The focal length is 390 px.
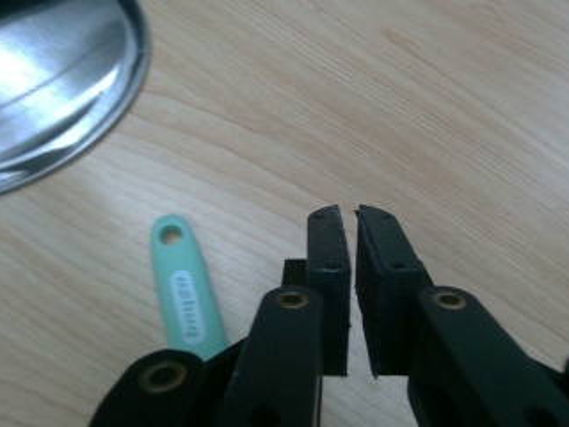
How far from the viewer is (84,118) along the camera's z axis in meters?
0.158

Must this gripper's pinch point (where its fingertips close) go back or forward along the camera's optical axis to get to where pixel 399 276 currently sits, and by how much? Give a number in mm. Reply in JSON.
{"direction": "back", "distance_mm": 37}

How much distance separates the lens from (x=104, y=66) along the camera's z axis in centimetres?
16.7

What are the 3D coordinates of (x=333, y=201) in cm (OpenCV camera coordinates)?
(2.0, -0.5, 15.5)

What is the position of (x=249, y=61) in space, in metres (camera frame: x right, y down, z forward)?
(-0.016, -0.070, 0.180)

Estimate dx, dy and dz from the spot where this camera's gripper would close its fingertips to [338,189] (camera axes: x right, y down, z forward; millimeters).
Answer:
(4, -18, 46)

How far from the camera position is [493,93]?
0.609ft

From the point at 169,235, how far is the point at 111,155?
0.136 ft

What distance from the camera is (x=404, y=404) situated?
126 millimetres

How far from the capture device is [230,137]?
16.3 cm

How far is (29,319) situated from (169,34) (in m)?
0.131

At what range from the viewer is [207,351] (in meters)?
0.124

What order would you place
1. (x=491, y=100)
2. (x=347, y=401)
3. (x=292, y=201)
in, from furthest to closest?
1. (x=491, y=100)
2. (x=292, y=201)
3. (x=347, y=401)

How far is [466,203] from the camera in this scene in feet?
0.523

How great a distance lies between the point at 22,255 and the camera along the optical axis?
13.8 cm

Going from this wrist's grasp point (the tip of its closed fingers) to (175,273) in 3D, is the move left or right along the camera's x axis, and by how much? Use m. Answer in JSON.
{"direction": "left", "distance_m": 0.054}

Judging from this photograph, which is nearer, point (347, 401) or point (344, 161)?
point (347, 401)

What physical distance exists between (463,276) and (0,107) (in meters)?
0.191

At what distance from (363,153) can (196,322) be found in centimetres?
9.5

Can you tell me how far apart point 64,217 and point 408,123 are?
145 millimetres

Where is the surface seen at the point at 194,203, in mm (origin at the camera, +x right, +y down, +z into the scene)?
(-34, -4, 150)

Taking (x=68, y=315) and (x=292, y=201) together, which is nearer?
(x=68, y=315)

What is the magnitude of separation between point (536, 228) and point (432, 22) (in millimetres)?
122

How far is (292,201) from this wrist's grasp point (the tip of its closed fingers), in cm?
4.7

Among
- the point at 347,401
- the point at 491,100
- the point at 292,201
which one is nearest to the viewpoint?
the point at 347,401

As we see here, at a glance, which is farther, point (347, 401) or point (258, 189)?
point (258, 189)

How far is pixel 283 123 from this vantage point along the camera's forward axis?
16.8cm
